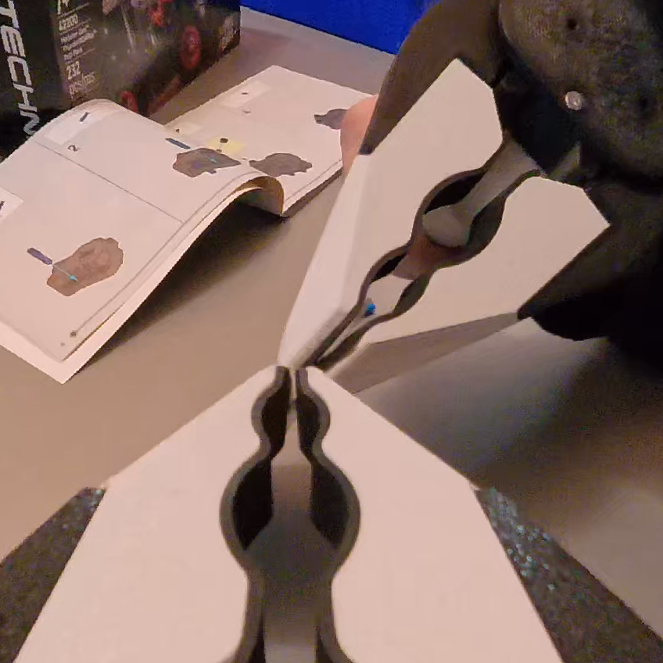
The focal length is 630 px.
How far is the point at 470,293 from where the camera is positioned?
0.17m

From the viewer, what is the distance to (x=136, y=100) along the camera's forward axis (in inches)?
18.16

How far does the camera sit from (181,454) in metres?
0.10

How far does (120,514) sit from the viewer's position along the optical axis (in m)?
0.09

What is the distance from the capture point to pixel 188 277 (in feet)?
1.15

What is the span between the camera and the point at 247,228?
392mm

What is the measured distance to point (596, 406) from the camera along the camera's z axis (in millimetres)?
314

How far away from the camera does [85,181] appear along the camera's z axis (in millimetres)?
352
